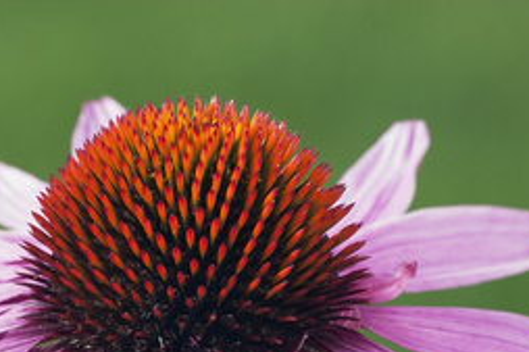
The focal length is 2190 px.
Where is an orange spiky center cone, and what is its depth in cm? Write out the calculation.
Position in the image: (190, 246)
Edges: (28, 267), (357, 225)
Span in pixels = sqrt((357 - 28)^2 + (267 - 225)^2) = 332 px
Real span ≈ 3.4 cm
Distance from the camera = focal length * real span / span in pixels = 2190 * 3.4 / 332 = 22.4 cm
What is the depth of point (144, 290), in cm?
22.4
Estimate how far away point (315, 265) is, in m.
0.22
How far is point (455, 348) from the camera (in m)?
0.23
